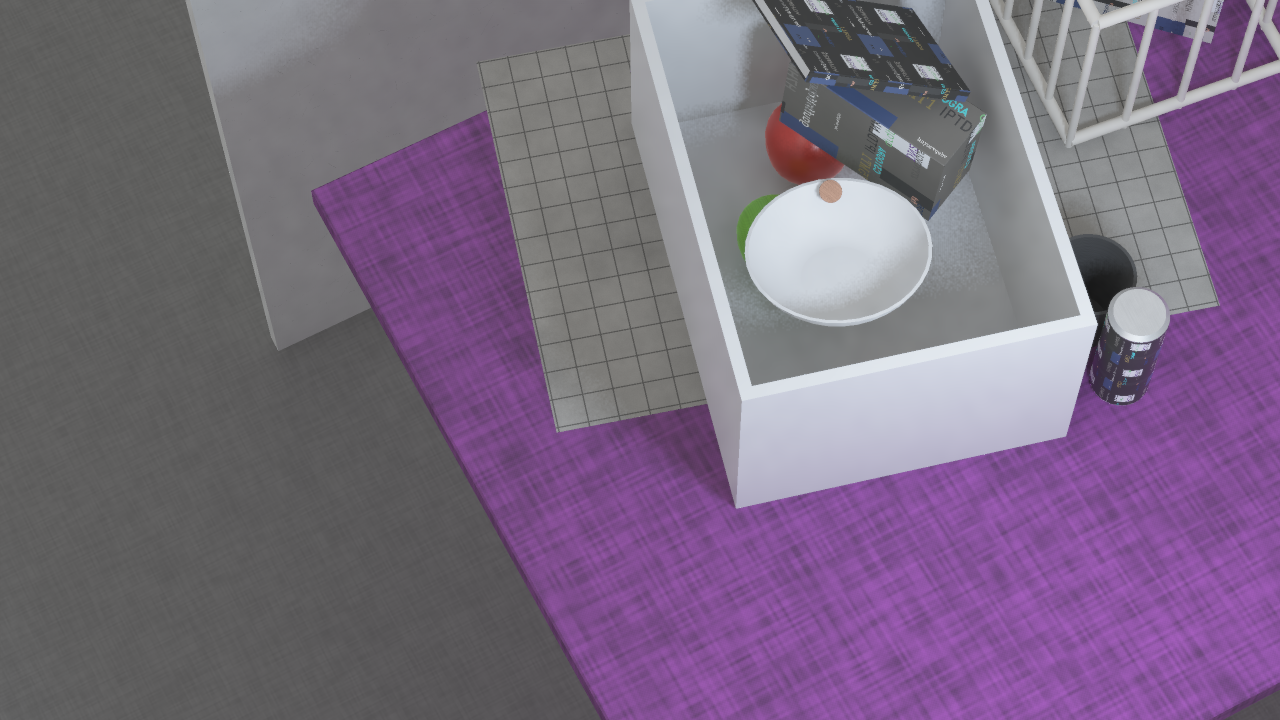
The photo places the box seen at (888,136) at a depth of 2.66 meters.
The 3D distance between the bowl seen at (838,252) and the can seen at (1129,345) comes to 0.26 meters.
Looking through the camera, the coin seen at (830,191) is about 2.67 meters away.
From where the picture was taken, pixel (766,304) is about 2.78 meters away.
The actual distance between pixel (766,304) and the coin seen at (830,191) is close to 0.16 meters.
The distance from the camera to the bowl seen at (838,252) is 2.67 meters.
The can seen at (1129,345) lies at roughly 2.63 meters from the camera.
